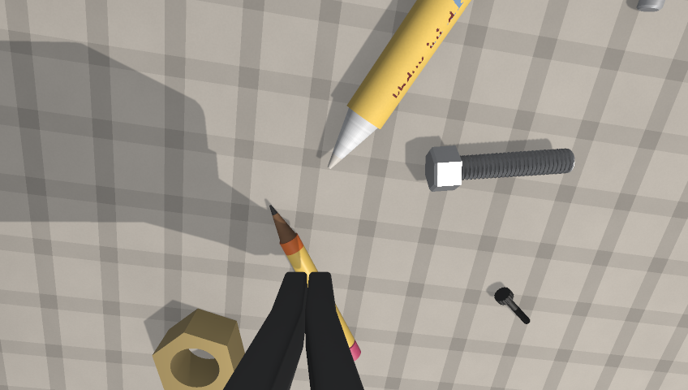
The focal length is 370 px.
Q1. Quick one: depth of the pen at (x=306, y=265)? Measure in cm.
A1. Its depth is about 18.5 cm.

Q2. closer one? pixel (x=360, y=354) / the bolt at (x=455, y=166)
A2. That would be the bolt at (x=455, y=166).

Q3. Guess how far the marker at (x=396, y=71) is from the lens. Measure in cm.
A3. 14.9 cm from the camera.

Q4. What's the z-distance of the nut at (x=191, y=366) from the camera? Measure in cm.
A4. Around 20.4 cm.

